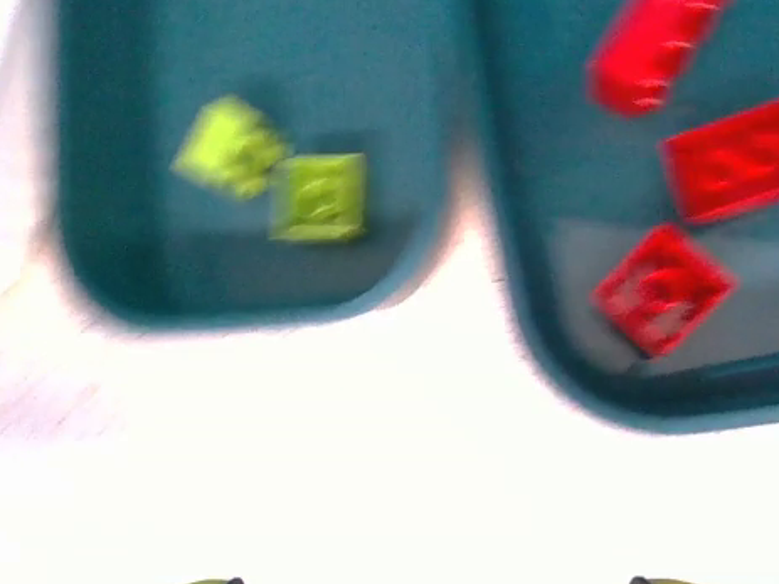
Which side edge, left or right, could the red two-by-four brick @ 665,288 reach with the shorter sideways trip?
Right
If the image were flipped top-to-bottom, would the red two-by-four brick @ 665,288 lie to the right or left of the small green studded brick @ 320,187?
Right
